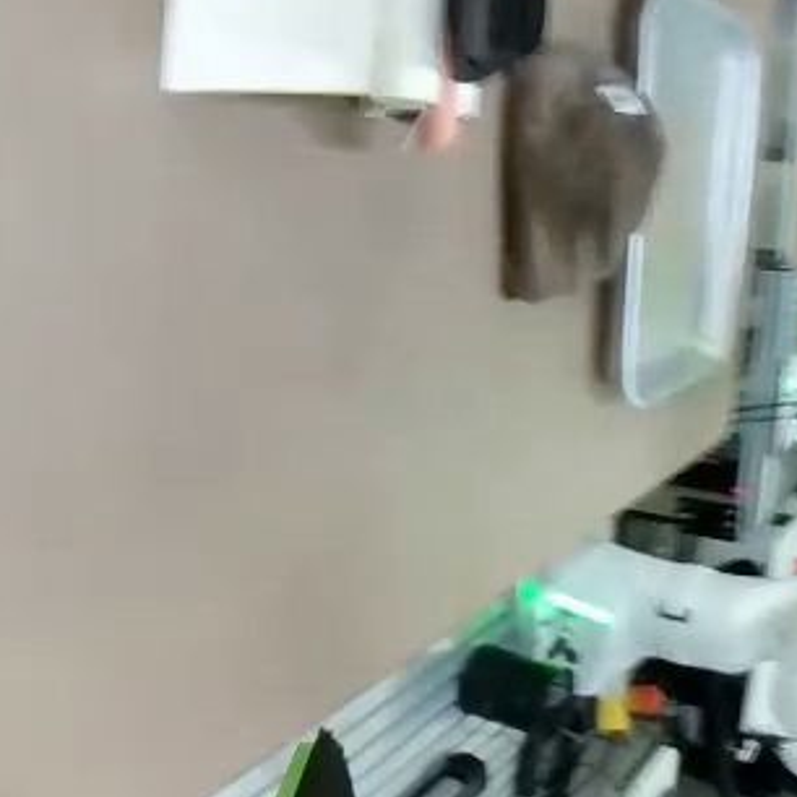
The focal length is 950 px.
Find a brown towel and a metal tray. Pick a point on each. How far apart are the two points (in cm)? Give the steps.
Brown towel: at (587, 136), depth: about 62.2 cm
Metal tray: at (696, 50), depth: about 82.6 cm
Gap across the image: about 19.7 cm
Depth gap = 82.6 - 62.2 = 20.4 cm
Straight-line distance = sqrt(gap across the image^2 + depth gap^2) = sqrt(19.7^2 + 20.4^2) = 28.4 cm
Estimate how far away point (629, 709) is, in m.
1.23
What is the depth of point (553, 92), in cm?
58.0
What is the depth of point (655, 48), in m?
0.74
